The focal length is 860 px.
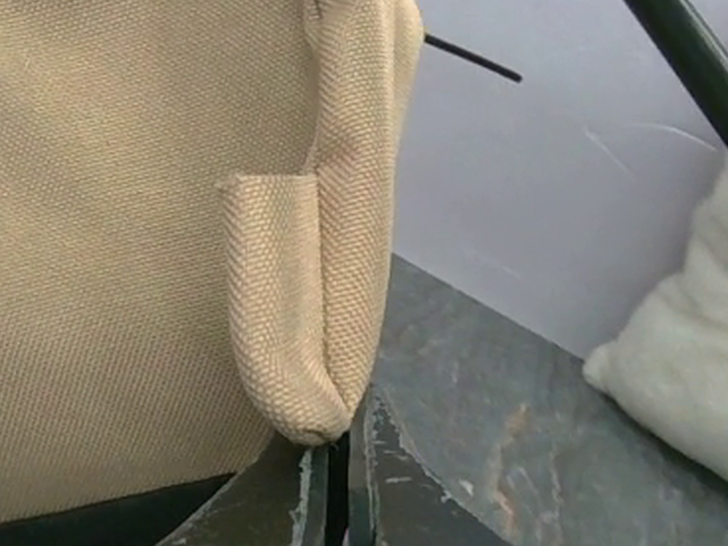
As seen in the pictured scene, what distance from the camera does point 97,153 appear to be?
158 millimetres

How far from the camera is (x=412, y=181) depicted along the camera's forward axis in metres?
0.744

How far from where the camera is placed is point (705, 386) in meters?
0.515

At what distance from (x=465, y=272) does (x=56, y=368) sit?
55.7 cm

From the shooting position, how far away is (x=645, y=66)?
59.7 centimetres

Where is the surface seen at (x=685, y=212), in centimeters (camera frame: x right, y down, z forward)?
(22.8, -4.3, 61.0)

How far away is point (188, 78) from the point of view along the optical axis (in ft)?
0.490

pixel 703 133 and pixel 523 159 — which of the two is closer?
pixel 703 133

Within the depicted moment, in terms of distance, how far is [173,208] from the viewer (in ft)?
0.514

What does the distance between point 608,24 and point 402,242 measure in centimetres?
24.8

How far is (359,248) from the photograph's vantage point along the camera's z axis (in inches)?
4.75

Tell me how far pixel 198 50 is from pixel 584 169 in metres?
0.537

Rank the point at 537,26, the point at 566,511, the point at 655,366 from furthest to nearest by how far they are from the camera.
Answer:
1. the point at 537,26
2. the point at 655,366
3. the point at 566,511

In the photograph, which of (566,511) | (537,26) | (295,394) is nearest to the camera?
(295,394)

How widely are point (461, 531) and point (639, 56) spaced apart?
0.574m

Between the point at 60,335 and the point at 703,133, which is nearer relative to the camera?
the point at 60,335

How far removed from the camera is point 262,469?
0.101 meters

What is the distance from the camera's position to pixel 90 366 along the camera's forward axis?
17.0 cm

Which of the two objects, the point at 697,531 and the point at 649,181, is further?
the point at 649,181

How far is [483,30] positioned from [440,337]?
241 millimetres

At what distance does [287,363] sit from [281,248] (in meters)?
0.015

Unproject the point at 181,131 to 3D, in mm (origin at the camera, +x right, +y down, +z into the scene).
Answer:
(-33, -25, 153)

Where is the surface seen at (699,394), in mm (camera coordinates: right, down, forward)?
(203, 74, 517)
